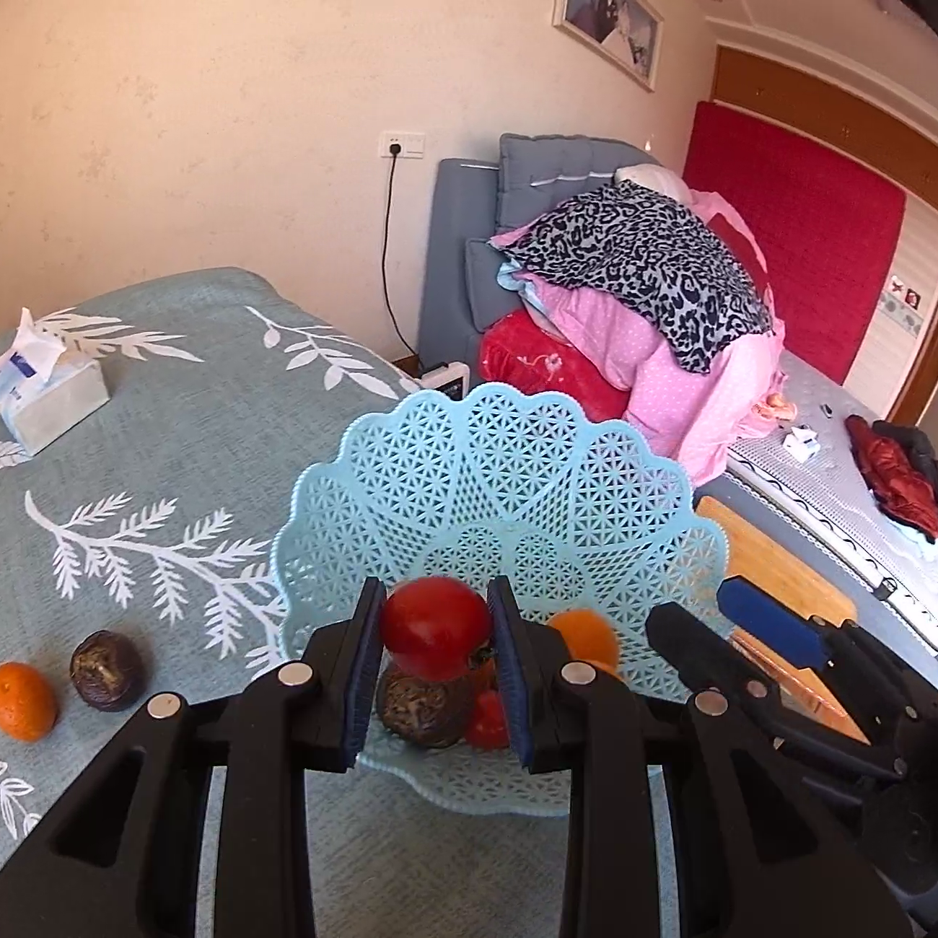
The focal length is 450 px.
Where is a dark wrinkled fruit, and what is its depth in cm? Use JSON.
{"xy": [106, 669], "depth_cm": 14.4}
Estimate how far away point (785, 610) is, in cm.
12.9
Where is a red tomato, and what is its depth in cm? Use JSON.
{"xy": [434, 620], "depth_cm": 10.6}
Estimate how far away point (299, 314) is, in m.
0.443
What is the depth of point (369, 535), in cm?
22.7
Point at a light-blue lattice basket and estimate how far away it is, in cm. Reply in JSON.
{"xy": [503, 480], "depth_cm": 26.2}
